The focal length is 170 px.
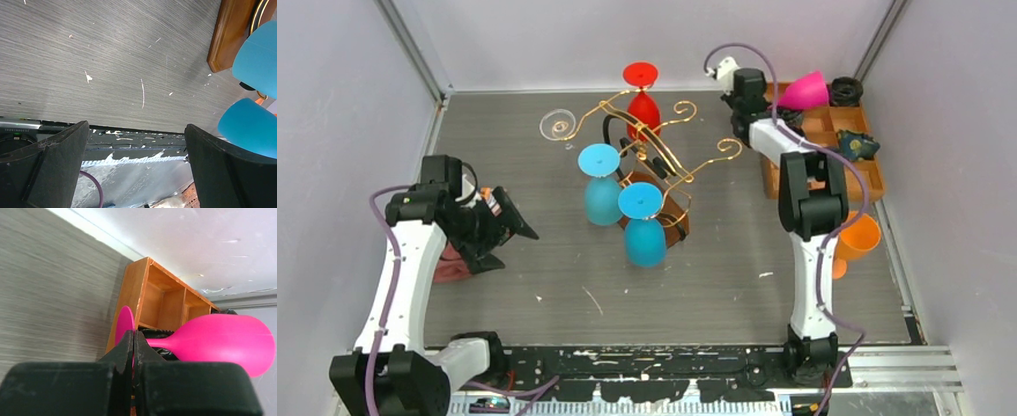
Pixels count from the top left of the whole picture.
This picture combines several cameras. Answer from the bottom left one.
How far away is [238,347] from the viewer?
6.90 inches

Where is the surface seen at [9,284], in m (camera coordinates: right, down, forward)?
(-0.124, -0.029, 0.165)

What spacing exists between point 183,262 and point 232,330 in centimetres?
16.2

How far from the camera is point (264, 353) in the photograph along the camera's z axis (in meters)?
0.18

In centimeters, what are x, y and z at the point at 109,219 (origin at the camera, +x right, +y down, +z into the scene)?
(-3.5, -12.5, 22.5)

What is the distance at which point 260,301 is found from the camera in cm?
35.6

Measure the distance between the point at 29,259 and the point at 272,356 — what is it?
0.28 metres

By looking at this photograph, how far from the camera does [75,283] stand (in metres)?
0.21

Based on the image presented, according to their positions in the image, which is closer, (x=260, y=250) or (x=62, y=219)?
(x=62, y=219)

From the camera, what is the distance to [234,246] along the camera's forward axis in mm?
239

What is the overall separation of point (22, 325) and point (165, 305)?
0.21 meters

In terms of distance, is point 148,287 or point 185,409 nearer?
point 185,409

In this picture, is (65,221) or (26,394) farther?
(65,221)

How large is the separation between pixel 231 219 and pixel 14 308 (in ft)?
0.84

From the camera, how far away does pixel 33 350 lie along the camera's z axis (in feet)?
0.57

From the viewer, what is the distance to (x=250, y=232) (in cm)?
21.2

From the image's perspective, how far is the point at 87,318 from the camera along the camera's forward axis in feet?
0.70
